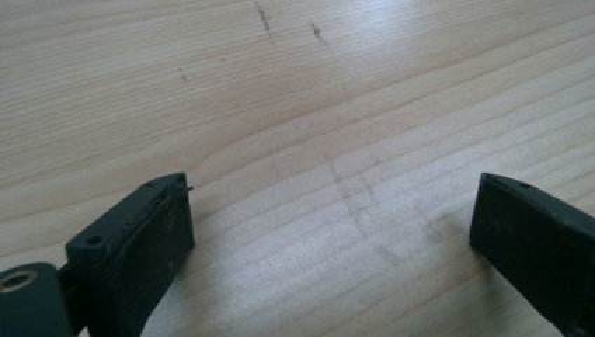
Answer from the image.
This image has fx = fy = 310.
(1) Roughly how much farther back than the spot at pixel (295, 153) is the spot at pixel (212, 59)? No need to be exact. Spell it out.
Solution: two centimetres
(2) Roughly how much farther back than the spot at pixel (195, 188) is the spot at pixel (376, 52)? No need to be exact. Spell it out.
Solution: three centimetres
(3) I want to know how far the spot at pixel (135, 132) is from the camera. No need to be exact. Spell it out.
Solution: twelve centimetres
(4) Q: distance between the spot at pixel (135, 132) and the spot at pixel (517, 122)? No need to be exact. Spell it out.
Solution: fifteen centimetres
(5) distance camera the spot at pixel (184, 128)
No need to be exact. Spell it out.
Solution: twelve centimetres
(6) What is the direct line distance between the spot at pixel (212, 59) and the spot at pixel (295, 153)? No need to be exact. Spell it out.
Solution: six centimetres
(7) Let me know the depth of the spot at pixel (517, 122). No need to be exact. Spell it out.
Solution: twelve centimetres
